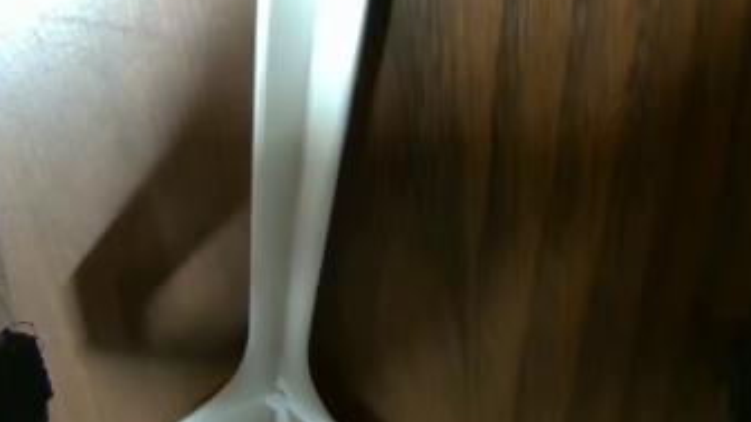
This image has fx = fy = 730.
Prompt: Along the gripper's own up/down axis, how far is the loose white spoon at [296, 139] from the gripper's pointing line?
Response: Up 3.1 centimetres.

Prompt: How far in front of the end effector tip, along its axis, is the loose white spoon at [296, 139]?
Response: 0.7 centimetres.

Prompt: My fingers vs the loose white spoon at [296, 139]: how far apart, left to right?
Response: Left 0.9 centimetres.

